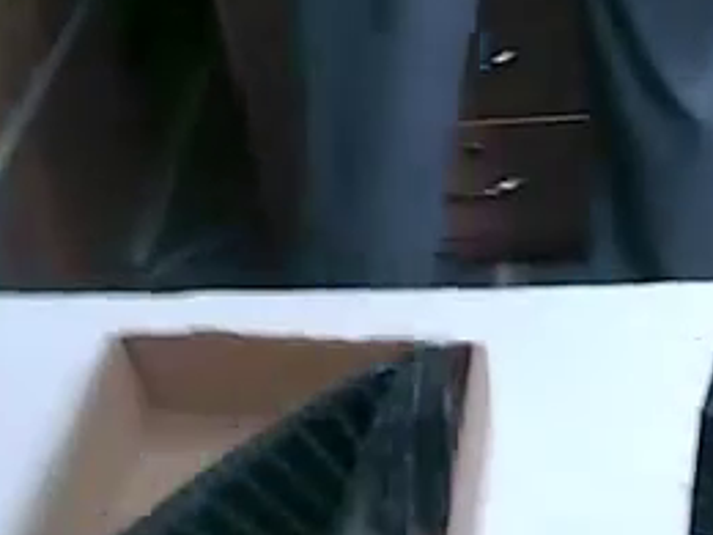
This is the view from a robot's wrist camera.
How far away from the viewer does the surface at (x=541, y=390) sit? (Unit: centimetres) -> 51.4 cm
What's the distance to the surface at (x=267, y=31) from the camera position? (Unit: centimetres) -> 125.4 cm
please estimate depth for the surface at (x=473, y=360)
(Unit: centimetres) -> 46.9 cm
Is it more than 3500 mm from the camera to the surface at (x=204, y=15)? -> No
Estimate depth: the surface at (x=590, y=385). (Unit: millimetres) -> 512 mm
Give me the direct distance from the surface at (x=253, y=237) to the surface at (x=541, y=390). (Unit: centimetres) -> 105.3 cm
